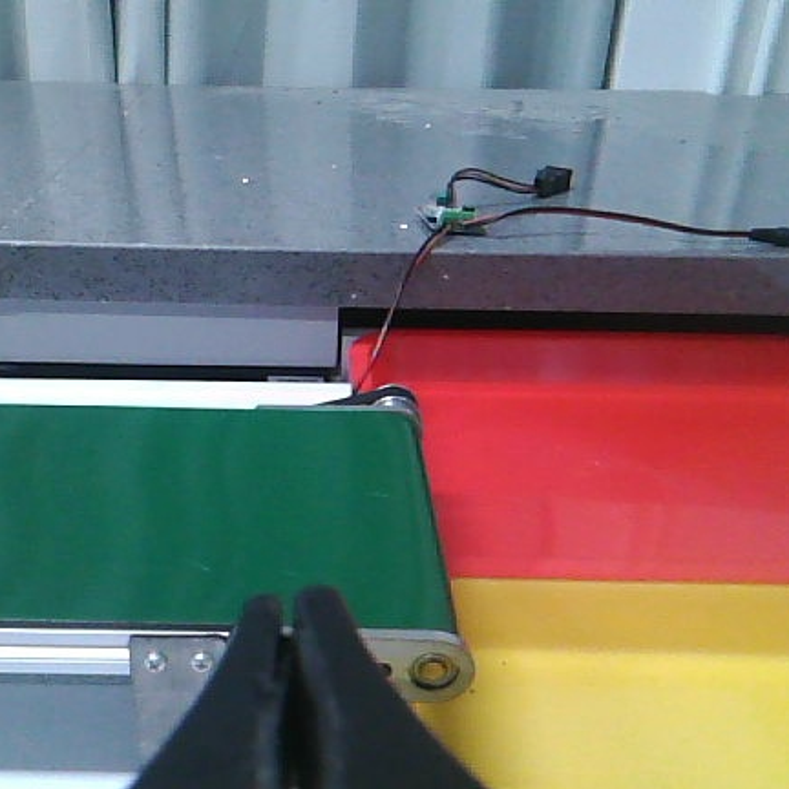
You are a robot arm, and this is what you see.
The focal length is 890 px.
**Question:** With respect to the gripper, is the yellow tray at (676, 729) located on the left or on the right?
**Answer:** Right

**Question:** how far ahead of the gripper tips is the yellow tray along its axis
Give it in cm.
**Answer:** Around 18.1 centimetres

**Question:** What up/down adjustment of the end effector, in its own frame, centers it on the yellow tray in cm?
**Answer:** Down: 16.2 centimetres

